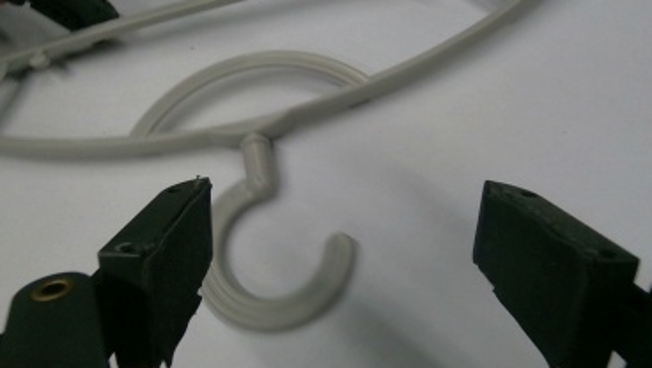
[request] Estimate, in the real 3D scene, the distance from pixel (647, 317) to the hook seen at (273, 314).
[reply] 10.8 cm.
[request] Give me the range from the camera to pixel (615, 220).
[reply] 14.9 cm.
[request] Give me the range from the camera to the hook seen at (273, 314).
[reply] 14.2 cm.
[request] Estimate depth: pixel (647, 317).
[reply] 6.5 cm.
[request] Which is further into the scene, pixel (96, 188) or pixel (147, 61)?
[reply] Pixel (147, 61).
